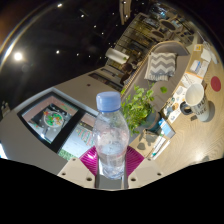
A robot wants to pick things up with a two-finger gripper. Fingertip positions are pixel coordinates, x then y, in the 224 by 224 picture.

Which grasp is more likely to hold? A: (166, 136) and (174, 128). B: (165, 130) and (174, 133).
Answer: A

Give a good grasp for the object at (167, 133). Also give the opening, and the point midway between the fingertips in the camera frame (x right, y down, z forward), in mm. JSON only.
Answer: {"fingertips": [[165, 136], [174, 126]], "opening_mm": 68, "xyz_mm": [276, 98, 346]}

